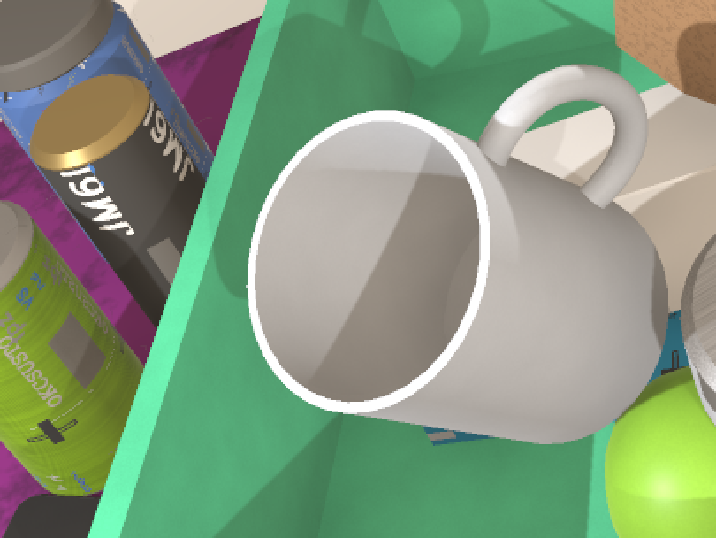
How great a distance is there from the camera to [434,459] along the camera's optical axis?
0.555m

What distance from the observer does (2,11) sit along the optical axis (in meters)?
0.648

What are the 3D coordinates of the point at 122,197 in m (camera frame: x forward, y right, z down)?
(0.562, -0.092, -0.028)

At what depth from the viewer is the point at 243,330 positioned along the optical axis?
516 millimetres

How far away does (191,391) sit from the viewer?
47.7 cm

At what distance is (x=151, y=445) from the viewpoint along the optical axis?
17.69 inches

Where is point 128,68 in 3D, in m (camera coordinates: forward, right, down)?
(0.635, -0.102, -0.089)

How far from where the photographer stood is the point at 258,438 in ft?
1.694

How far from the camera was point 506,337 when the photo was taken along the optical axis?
38.7 centimetres

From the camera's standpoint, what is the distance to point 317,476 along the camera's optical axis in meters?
0.557

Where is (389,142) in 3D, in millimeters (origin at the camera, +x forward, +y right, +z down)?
(425, 9, -37)

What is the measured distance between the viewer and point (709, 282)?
1.365 ft
